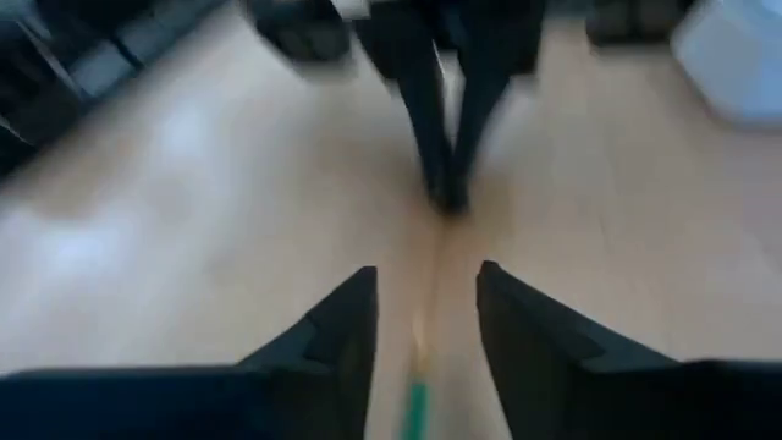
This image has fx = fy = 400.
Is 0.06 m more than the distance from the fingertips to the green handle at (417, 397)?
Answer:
yes
